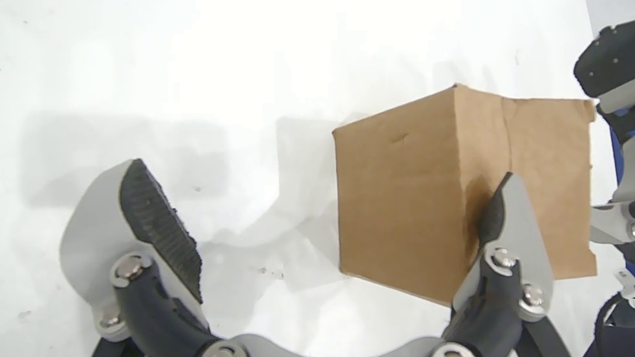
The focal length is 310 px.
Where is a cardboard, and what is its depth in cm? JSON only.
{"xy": [419, 169], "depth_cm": 12.4}
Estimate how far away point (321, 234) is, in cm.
16.8
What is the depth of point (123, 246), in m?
0.071
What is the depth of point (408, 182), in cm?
13.0
